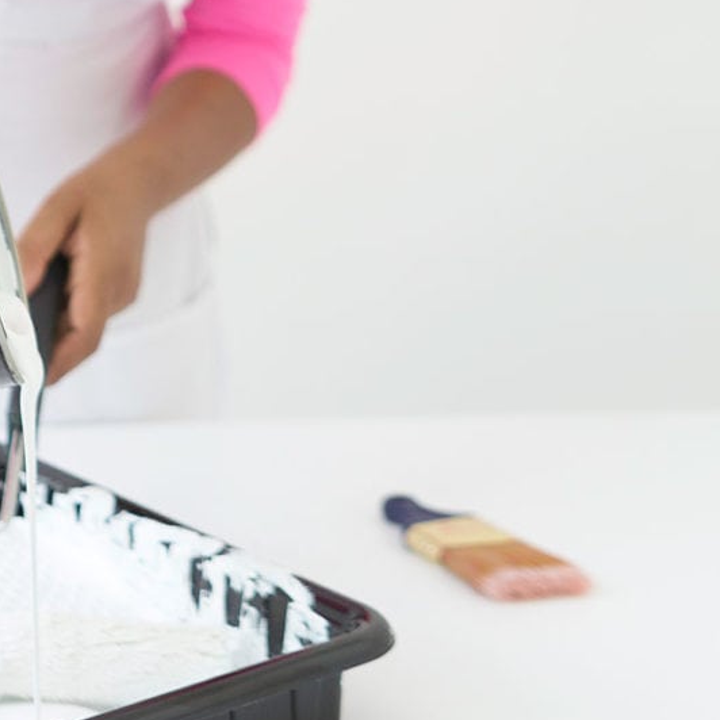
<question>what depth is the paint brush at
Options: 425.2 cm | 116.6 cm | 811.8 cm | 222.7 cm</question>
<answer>116.6 cm</answer>
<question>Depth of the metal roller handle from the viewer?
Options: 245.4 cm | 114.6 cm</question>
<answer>114.6 cm</answer>
